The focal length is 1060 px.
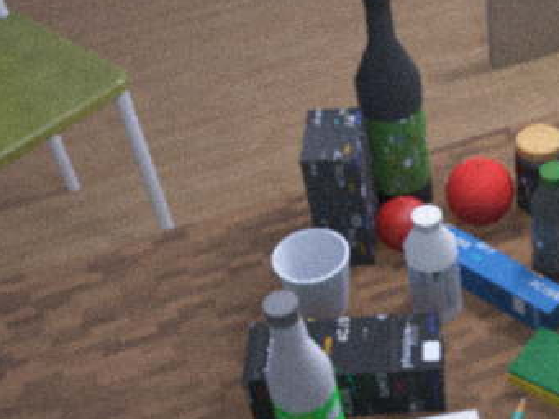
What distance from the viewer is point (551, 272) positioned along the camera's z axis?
116.8 centimetres

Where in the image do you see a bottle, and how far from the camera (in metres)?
(392,107), 1.191 metres

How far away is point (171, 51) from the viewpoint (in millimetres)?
2897

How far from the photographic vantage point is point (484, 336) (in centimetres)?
114.0

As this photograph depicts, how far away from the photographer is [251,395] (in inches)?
42.60

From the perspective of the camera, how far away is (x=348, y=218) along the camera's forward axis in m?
1.206

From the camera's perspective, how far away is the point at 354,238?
1.225m

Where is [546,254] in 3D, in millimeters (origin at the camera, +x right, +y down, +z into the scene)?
(296, 50, 1153)

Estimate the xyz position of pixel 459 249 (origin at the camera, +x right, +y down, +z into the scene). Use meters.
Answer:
(0.204, 0.045, 1.188)

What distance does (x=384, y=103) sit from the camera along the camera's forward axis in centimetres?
118.9

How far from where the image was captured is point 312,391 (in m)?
0.952
